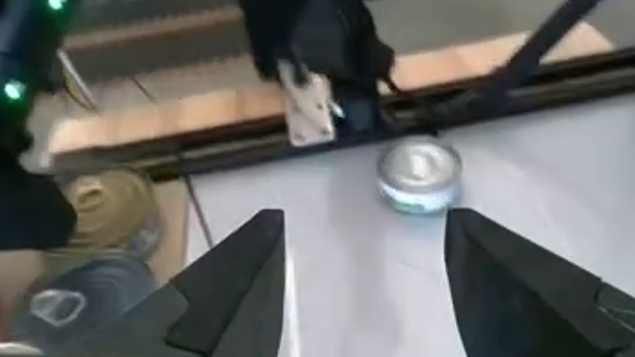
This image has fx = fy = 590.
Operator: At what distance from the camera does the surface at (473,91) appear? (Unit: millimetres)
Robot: approximately 679 millimetres
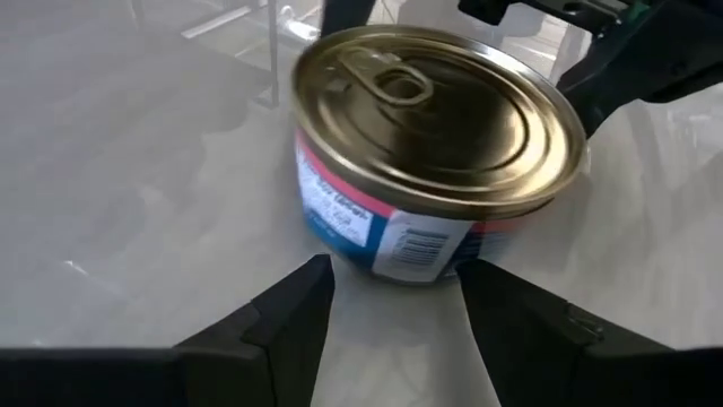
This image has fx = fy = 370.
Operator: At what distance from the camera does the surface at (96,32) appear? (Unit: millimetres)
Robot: approximately 194 millimetres
